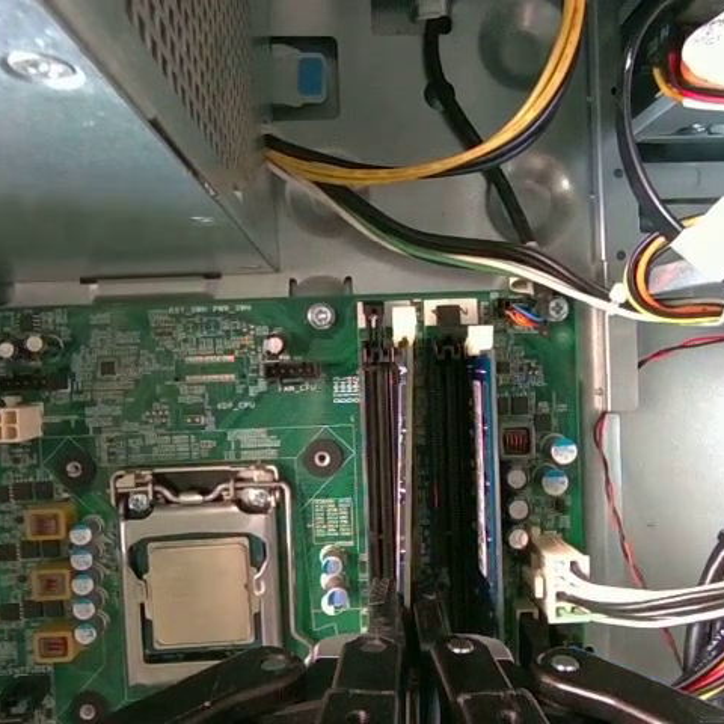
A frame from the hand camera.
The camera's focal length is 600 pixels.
(1) In a y-up frame laid over the photo, is the y component of the offset vector from the processor socket near <196, 590> toward the bluish label near <563, 450> positive or negative?
Solution: positive
(2) If the photo were cut along a vertical line running between the bluish label near <563, 450> and the processor socket near <196, 590>, which piece would hold the bluish label near <563, 450>, the left or right one?
Solution: right
(3) In a mirrored copy of the camera image, which side of the processor socket near <196, 590> would the bluish label near <563, 450> appear on: right or left?
Solution: left
(4) Moving your eyes downward from the top of the picture, which do you hit first: the processor socket near <196, 590> or the bluish label near <563, 450>?
Solution: the bluish label
